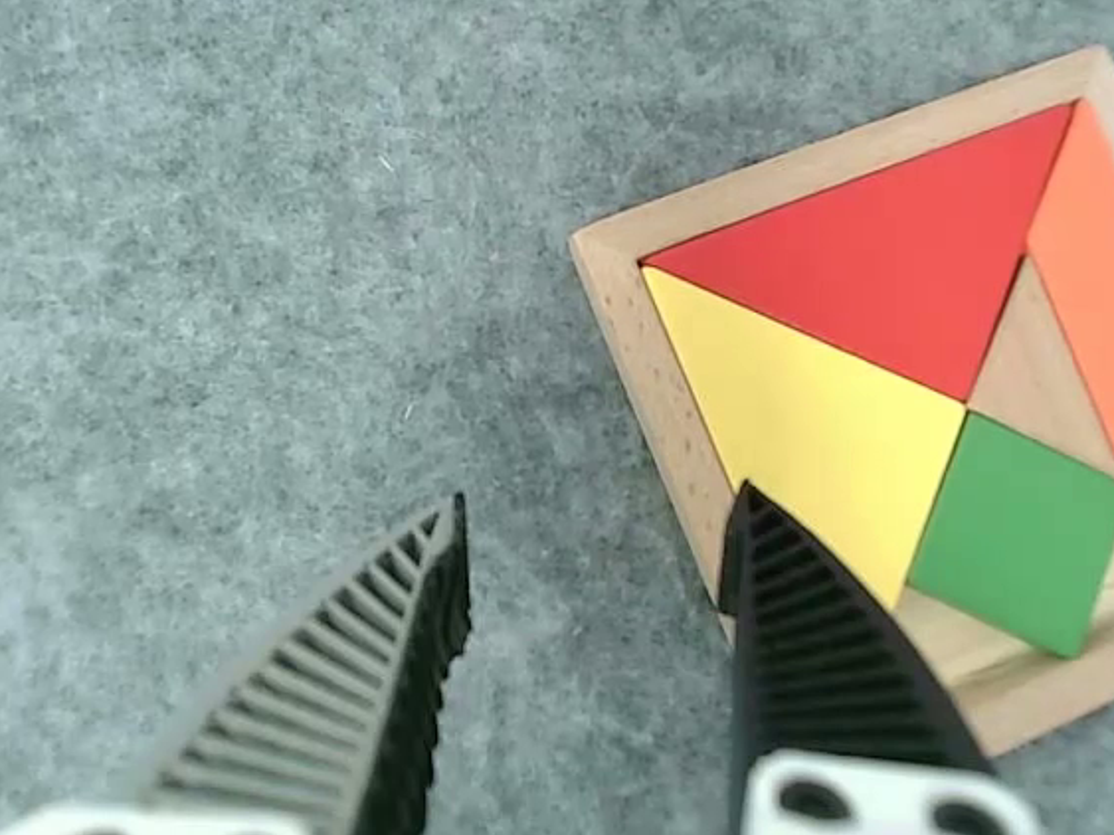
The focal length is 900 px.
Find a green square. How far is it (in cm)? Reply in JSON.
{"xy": [1023, 525], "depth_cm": 16.1}
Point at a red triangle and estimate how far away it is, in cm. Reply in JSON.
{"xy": [885, 252], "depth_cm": 16.6}
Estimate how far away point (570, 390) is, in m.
0.166
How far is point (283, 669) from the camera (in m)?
0.092
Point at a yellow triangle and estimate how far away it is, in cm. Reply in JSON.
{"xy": [804, 428], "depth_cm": 16.1}
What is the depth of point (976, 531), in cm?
16.0
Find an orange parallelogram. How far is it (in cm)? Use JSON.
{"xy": [1099, 268], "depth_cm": 16.8}
